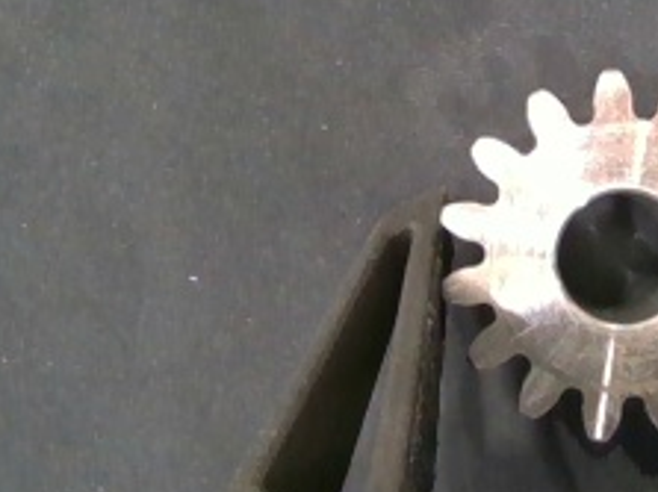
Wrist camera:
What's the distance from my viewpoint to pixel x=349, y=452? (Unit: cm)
9.4 cm
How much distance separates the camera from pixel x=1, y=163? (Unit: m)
0.146 m
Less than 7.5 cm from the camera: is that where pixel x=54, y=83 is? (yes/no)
No
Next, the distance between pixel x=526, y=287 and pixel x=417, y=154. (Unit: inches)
1.2 in
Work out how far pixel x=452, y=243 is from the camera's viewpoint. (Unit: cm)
12.9 cm
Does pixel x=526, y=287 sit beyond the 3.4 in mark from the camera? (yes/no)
Yes
